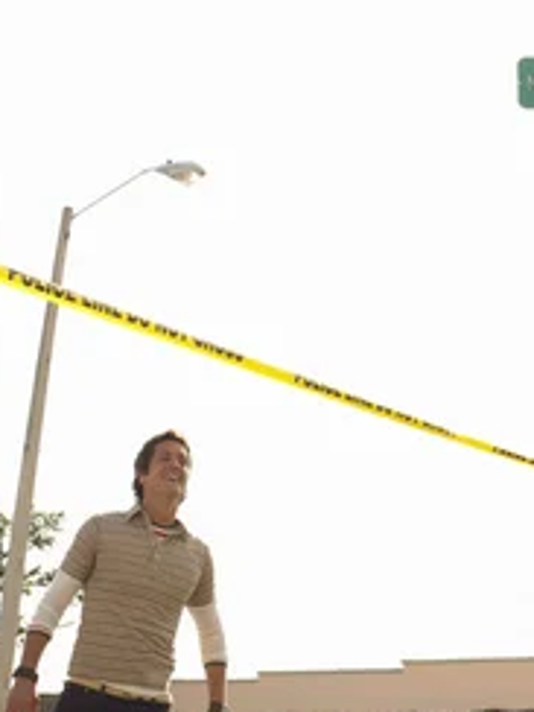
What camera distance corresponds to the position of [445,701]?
4895 cm

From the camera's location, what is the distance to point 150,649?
585cm

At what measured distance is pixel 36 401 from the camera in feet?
68.0

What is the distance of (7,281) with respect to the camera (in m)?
4.45

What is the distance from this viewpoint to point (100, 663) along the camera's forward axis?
18.9 feet

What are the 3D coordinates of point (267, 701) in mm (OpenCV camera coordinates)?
(20, 10646, 53738)

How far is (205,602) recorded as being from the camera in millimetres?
6185

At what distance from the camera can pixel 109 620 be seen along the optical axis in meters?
5.82

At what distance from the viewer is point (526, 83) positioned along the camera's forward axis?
6617 mm

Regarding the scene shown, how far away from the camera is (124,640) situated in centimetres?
580
